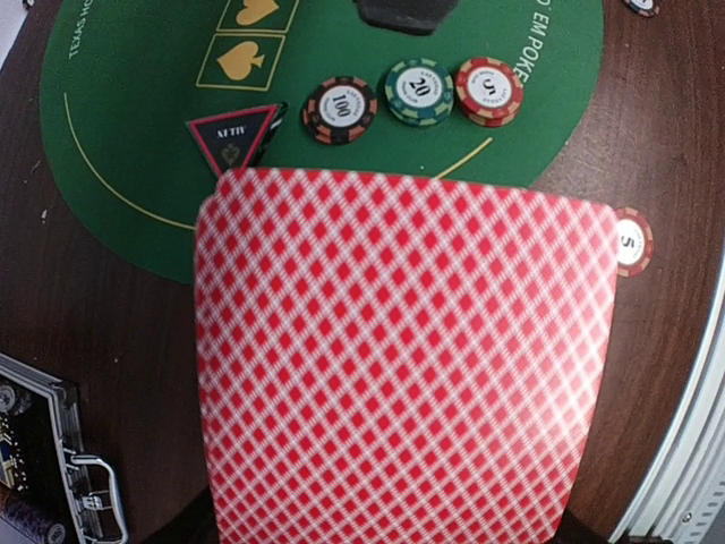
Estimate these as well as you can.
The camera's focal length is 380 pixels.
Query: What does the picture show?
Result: A red-and-white checkered object is close to the camera above a dark wooden table with a green poker mat and chips.
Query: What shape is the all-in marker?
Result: Triangular
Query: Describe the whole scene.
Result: A green Texas Hold'em mat lies on a dark brown table, with poker chips and a black triangular all-in marker on it. A large red-and-white checkered object fills the middle of the view. An open metal-edged case sits at the lower left.
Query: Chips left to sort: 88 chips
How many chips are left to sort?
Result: 88 chips
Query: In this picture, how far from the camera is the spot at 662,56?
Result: 196 millimetres
